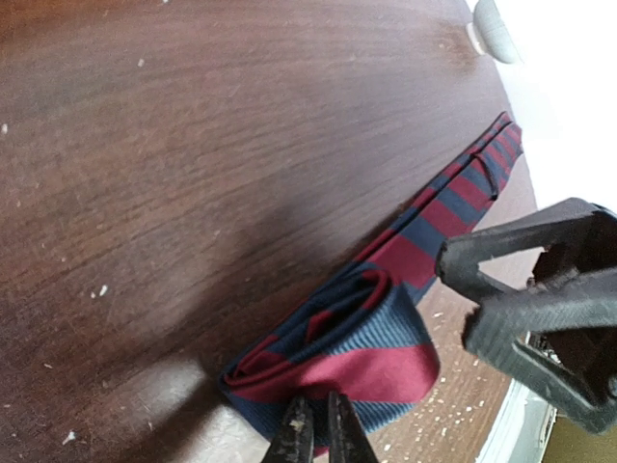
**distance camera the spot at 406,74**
8.1 inches

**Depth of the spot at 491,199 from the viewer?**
10.4 inches

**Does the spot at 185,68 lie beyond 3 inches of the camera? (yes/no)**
Yes

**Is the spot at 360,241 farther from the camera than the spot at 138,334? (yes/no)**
Yes

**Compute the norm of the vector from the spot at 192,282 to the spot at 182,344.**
0.8 inches

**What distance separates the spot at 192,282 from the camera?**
3.9 inches

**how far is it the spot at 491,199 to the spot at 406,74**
5.4 inches

